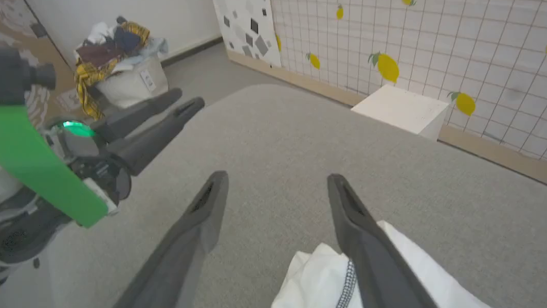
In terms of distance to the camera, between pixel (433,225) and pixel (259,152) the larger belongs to pixel (259,152).
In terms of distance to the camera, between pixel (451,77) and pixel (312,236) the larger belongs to pixel (451,77).
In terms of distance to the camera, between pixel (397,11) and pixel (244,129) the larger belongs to pixel (397,11).
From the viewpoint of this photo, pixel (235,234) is 29 cm away.
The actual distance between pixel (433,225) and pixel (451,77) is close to 67 cm.
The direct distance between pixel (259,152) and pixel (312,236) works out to 16 cm.
